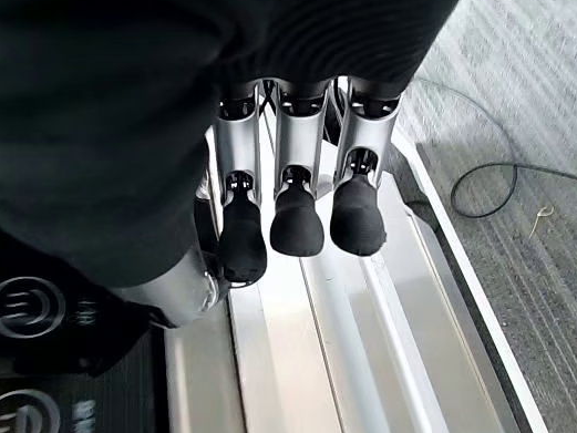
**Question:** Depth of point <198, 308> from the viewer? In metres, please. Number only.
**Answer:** 0.092

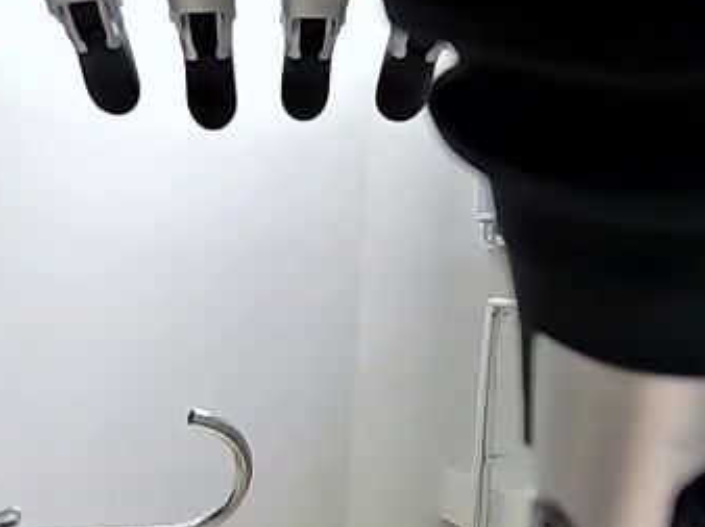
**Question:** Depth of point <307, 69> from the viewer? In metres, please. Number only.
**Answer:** 0.162

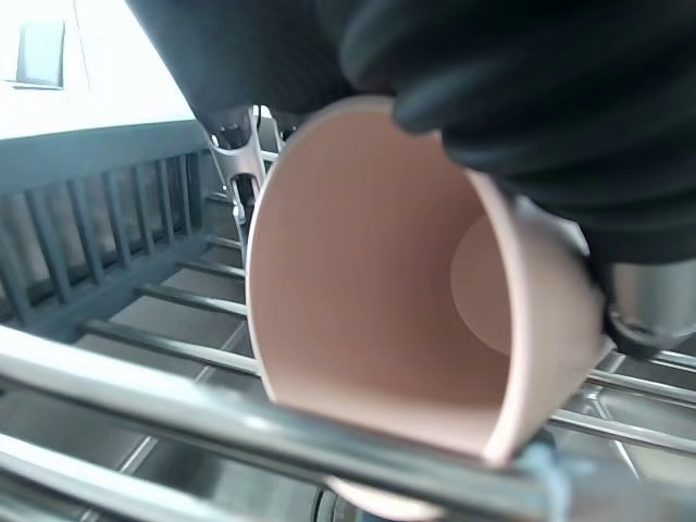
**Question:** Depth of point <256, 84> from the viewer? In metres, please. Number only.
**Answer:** 0.071

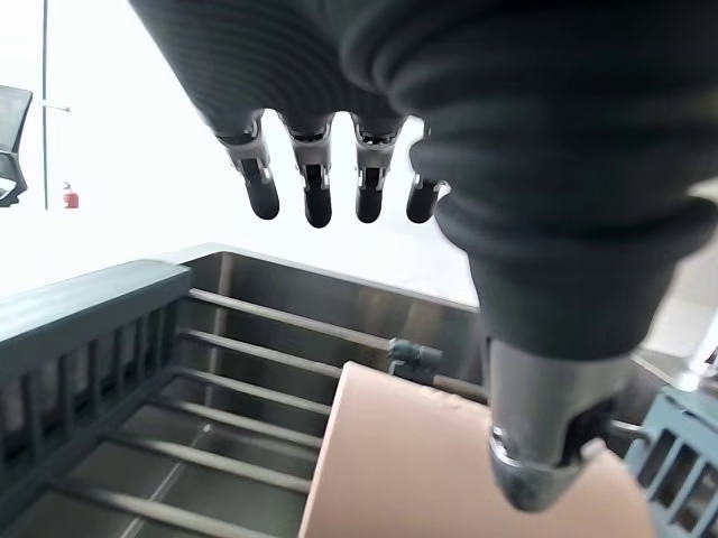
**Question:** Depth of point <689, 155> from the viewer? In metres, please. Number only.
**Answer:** 0.043

